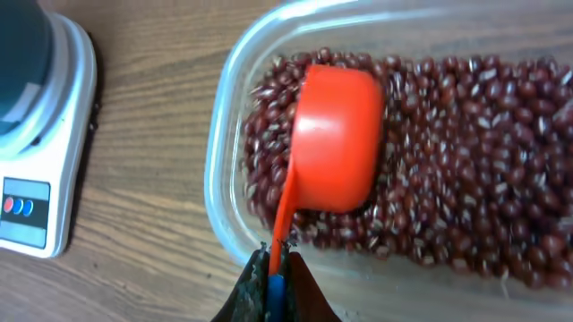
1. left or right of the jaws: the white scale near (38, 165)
Left
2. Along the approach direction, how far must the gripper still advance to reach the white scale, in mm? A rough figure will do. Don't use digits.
One hundred forty-six millimetres
